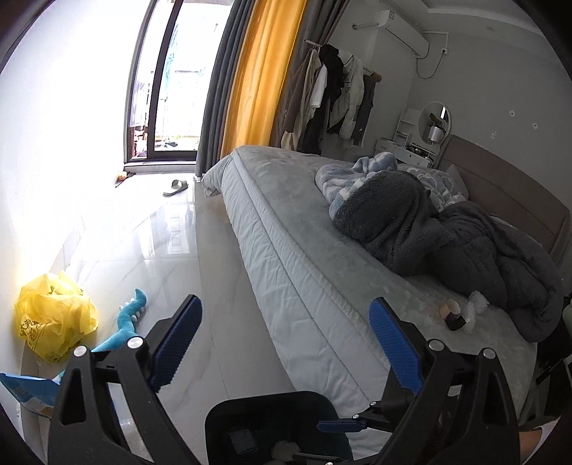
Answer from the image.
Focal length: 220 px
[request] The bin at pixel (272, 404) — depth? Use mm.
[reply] Its depth is about 287 millimetres.
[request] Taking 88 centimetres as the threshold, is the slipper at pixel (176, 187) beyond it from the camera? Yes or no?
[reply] Yes
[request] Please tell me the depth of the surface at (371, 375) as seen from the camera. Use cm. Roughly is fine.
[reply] Around 24 centimetres.
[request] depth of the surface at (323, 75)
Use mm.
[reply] Roughly 1359 millimetres.
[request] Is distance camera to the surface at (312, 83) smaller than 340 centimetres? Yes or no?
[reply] Yes
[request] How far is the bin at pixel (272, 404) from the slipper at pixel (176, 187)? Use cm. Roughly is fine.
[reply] The distance is about 155 centimetres.
